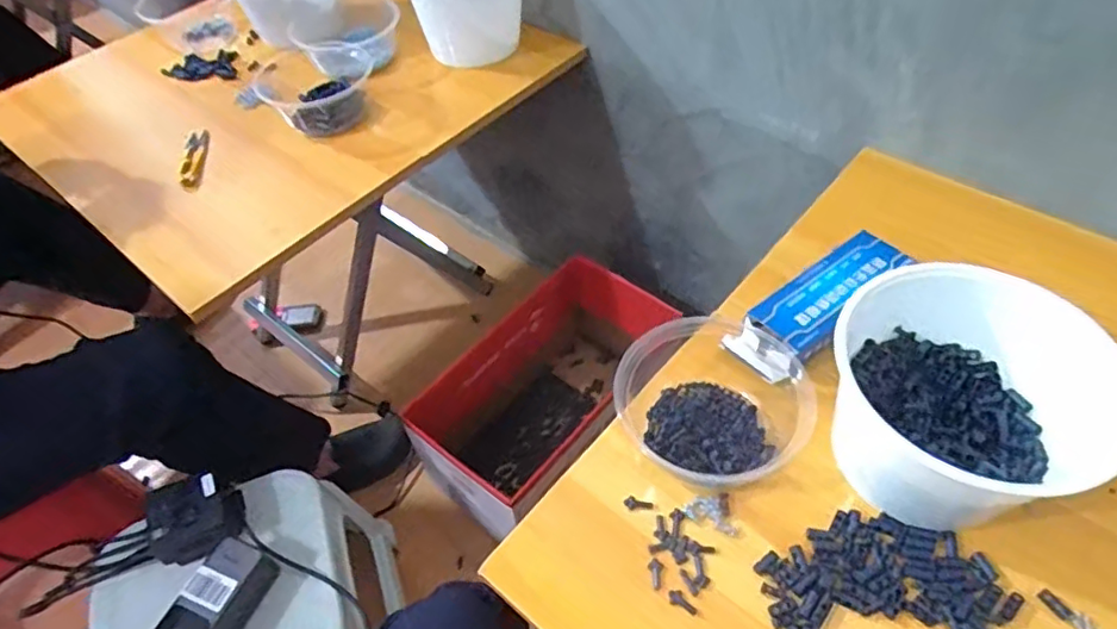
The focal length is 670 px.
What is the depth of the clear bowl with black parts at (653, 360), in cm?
51.4
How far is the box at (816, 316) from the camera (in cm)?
56.8
